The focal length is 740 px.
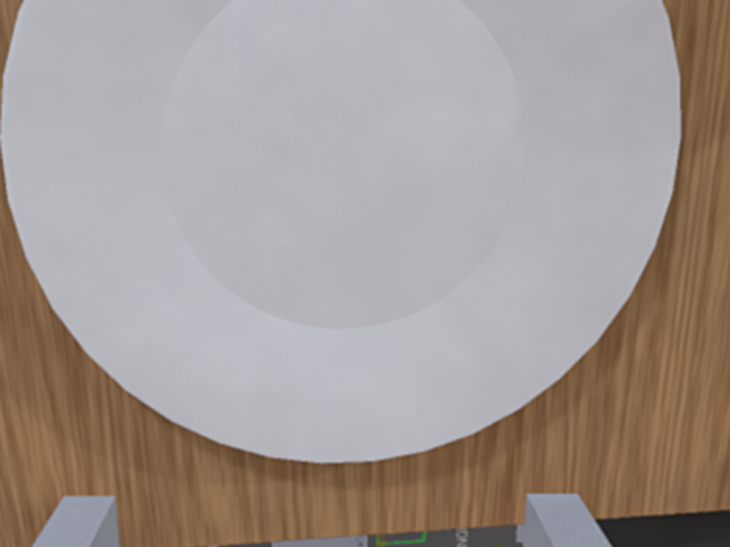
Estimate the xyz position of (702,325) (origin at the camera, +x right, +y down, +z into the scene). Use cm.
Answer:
(15.5, 2.4, 34.7)

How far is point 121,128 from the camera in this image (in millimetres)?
279

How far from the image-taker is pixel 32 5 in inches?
9.76

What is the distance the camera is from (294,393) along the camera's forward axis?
0.316 m

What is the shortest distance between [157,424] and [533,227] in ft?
0.614

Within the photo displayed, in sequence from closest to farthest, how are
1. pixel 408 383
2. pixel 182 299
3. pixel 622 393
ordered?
pixel 182 299, pixel 408 383, pixel 622 393

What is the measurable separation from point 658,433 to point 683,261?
0.087 metres

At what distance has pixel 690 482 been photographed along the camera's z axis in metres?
0.374

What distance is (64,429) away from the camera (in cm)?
32.3

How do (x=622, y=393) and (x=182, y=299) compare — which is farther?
(x=622, y=393)

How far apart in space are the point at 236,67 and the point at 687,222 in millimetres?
205

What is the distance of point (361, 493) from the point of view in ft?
1.155

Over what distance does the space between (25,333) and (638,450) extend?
0.949 ft

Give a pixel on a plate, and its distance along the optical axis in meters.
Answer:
(339, 199), 0.303 meters

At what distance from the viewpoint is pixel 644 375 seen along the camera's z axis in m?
0.352

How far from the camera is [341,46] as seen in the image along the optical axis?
11.20 inches

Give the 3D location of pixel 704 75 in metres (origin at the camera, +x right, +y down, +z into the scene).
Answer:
(0.140, -0.082, 0.311)
